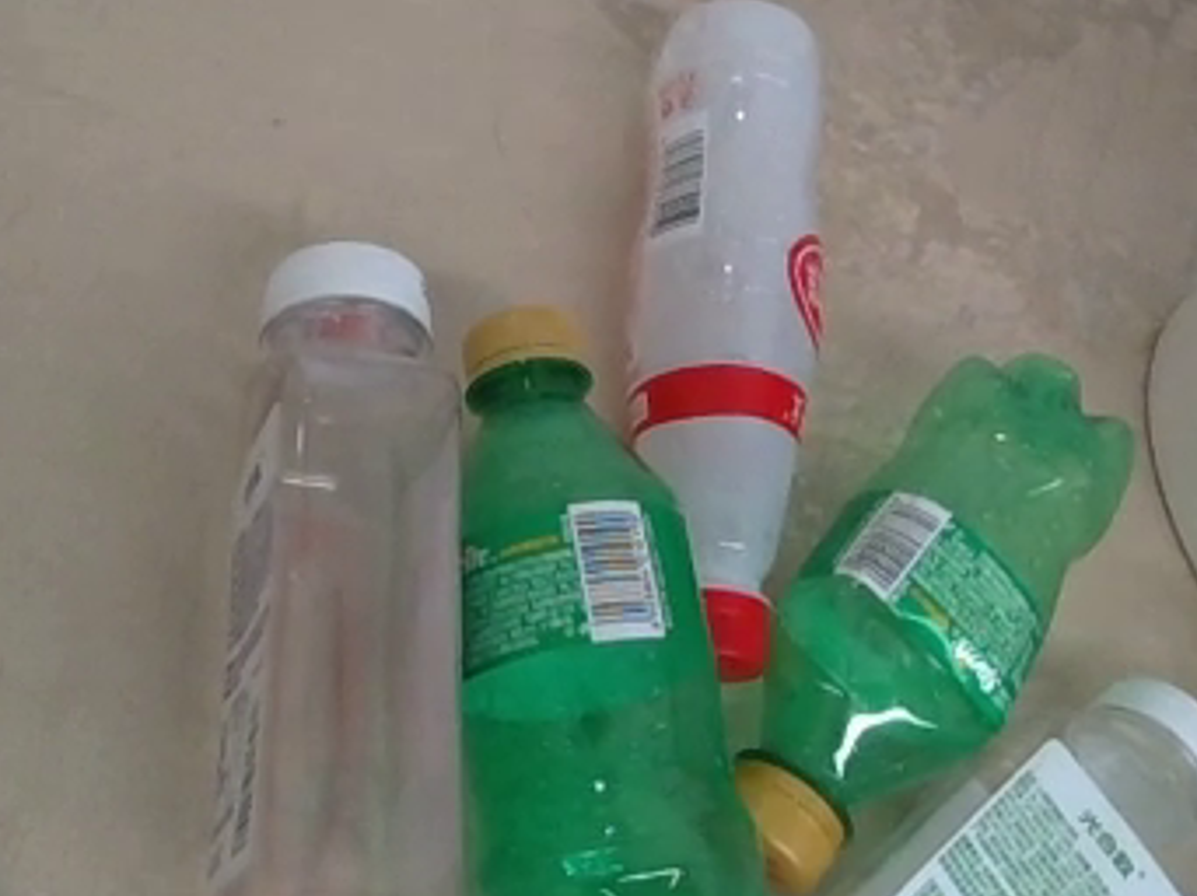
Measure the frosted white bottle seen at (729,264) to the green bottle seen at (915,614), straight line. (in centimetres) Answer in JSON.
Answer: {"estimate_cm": 10.5}
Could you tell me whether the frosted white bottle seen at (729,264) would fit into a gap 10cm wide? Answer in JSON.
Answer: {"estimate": true}
